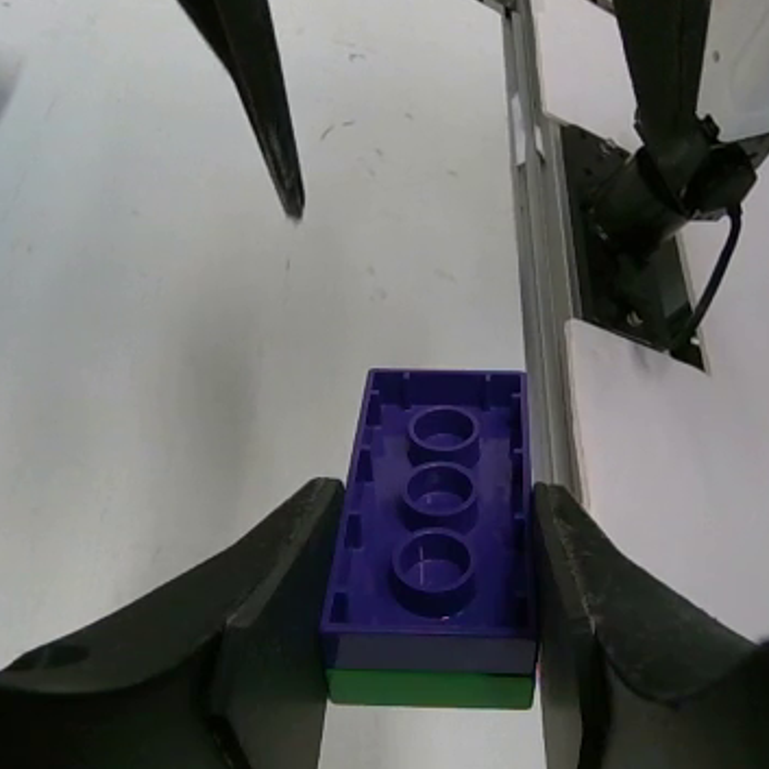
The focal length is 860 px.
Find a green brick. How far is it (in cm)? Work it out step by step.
Location: (349, 687)
Edges: (329, 686), (532, 692)
Apparent span = sqrt((532 - 329)**2 + (692 - 686)**2) = 203 px
Physical span ~ 3.0 cm
Distance from the camera = focal length * physical span / apparent span = 860 * 3.0 / 203 = 12.7 cm
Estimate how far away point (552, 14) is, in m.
0.76
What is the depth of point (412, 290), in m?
0.51
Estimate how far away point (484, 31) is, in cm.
69.3
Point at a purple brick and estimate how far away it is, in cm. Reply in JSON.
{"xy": [432, 593], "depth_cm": 12.7}
